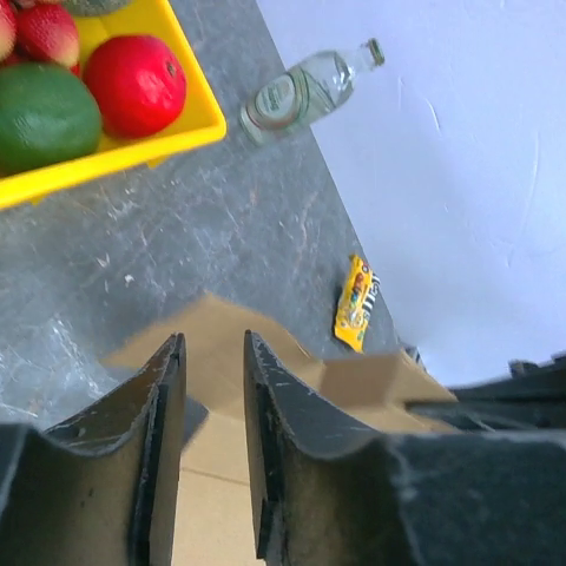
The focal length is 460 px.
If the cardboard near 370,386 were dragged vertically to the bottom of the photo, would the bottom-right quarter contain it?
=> yes
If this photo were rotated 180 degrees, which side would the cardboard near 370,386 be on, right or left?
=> left
